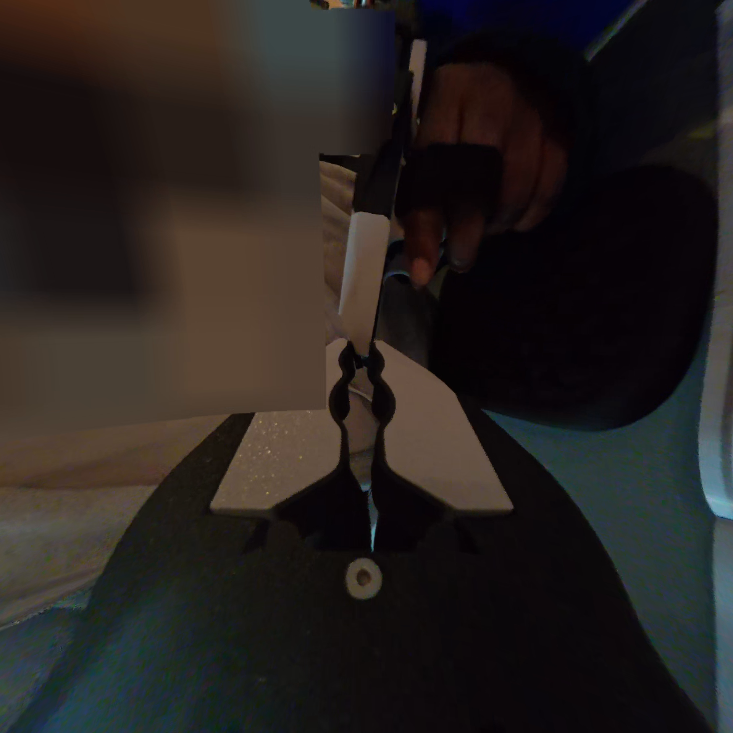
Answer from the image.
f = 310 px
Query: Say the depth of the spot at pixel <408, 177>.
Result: 124 mm, roughly.
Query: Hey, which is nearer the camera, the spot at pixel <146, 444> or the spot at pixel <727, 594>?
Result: The spot at pixel <727, 594>.
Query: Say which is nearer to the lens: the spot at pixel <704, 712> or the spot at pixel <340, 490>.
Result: Going with the spot at pixel <340, 490>.
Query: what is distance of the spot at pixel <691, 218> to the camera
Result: Approximately 114 mm.
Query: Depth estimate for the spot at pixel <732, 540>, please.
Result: Depth: 96 mm.
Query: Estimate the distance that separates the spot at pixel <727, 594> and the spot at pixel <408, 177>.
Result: roughly 177 mm
